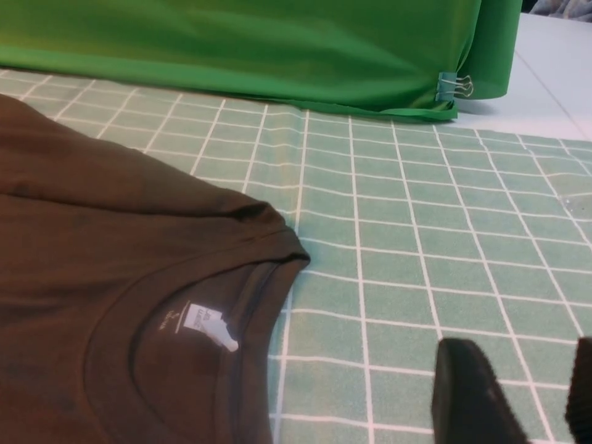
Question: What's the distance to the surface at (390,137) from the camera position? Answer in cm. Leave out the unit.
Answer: 61.7

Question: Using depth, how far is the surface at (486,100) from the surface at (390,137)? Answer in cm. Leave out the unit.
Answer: 21.0

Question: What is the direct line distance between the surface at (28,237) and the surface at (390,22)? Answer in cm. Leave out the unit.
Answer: 44.7

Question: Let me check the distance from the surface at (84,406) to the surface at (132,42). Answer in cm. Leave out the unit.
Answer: 48.6

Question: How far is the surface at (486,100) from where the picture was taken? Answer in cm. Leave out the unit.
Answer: 74.5

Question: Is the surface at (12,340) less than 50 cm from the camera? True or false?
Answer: True.

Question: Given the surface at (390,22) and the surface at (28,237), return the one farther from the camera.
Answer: surface at (390,22)

